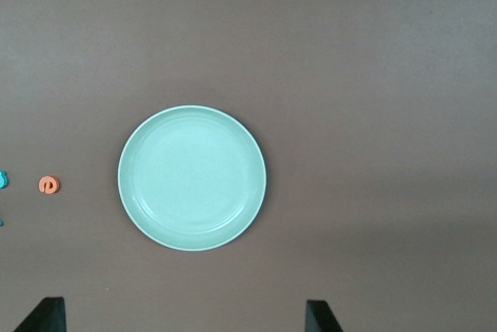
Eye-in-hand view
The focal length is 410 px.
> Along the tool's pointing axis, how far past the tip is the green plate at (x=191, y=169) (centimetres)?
About 40.4 centimetres, forward only.
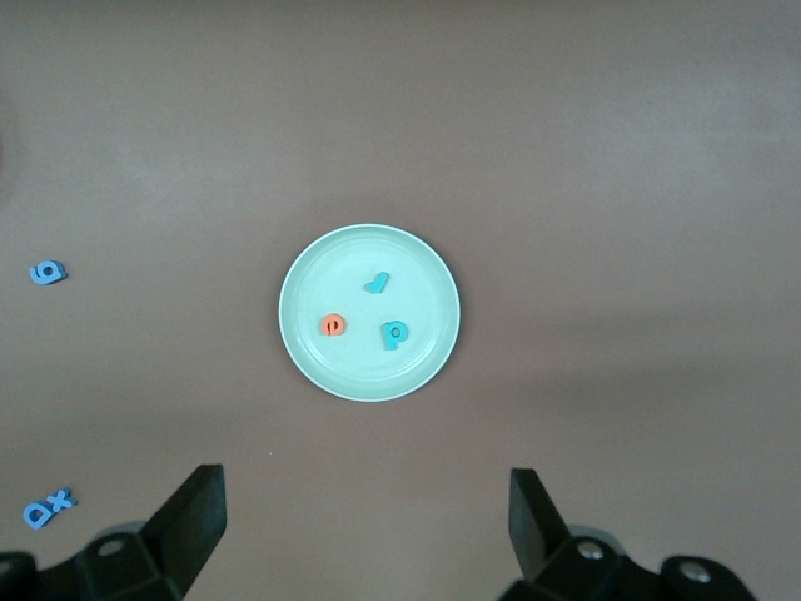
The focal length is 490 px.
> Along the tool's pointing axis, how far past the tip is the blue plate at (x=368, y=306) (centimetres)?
About 39.2 centimetres, forward only.
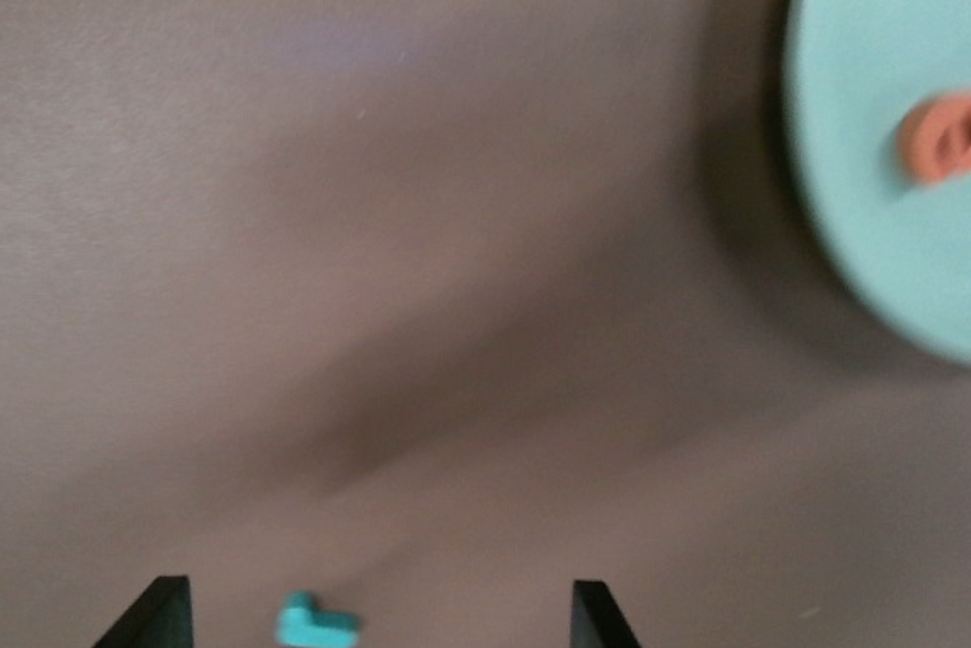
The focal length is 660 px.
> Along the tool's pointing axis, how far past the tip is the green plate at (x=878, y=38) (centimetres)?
About 3.8 centimetres, forward only.
